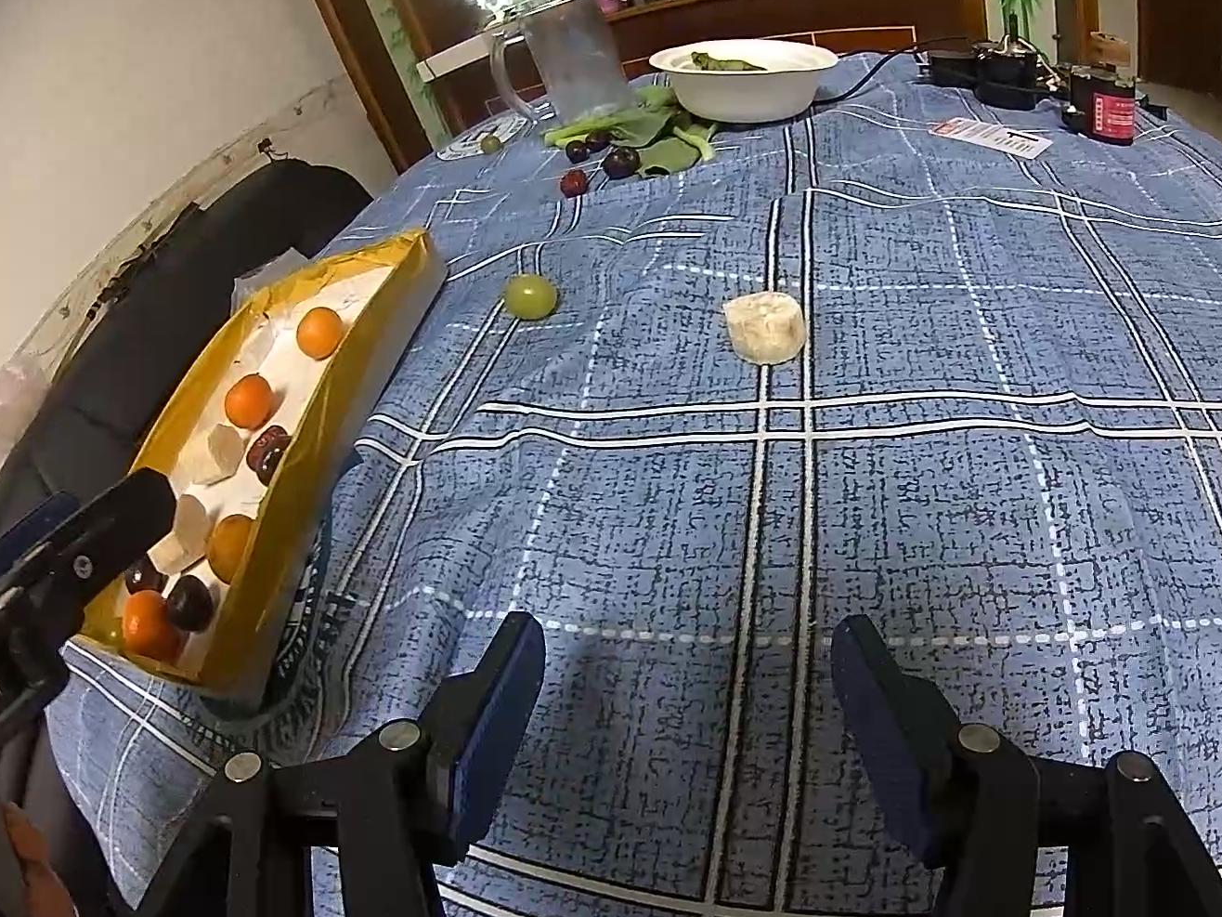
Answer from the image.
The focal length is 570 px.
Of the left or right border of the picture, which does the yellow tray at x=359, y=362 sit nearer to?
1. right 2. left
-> 2
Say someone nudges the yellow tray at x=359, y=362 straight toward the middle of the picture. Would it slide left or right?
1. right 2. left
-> 1
